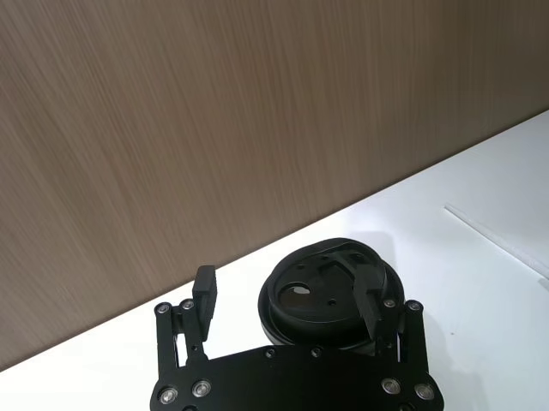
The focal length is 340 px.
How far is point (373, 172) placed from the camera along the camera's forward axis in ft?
1.58

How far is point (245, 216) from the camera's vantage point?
0.42 m

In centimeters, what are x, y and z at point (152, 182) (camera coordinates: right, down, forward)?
(-12.7, -2.6, 35.1)

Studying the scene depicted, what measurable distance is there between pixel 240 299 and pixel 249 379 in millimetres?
263

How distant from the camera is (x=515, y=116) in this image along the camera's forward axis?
1.903 ft

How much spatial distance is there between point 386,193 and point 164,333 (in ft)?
1.35

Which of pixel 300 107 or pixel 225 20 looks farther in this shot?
pixel 300 107

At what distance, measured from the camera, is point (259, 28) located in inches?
13.46

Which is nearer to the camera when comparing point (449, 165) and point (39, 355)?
point (39, 355)

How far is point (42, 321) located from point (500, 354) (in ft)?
1.40

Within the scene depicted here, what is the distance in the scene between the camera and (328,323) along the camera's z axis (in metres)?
0.18

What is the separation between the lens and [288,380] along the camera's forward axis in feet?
0.37

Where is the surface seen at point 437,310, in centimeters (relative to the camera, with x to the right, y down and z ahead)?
(14.5, 9.1, 29.6)

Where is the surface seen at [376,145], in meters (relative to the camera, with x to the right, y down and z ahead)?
(0.142, -0.086, 0.467)

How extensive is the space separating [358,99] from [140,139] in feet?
0.87

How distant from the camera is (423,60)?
1.469 feet

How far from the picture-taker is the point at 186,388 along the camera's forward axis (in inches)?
4.42

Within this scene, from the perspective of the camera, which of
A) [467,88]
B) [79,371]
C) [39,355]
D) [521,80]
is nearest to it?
[79,371]

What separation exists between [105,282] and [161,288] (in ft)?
0.21

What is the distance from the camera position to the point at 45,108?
0.29m

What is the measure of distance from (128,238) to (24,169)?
0.373 feet

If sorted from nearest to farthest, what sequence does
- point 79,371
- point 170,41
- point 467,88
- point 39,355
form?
1. point 170,41
2. point 79,371
3. point 39,355
4. point 467,88

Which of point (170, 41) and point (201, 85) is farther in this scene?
point (201, 85)
